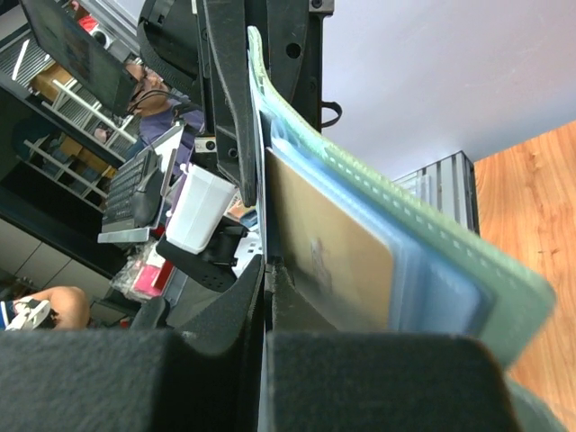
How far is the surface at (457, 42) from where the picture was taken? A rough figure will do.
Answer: about 56 centimetres
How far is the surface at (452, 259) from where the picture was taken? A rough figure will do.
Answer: about 7 centimetres
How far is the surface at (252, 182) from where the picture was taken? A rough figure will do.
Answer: about 17 centimetres
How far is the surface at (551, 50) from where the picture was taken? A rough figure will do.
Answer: about 54 centimetres
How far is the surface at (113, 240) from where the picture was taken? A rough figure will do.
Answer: about 76 centimetres
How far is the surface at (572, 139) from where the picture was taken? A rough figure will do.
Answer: about 55 centimetres
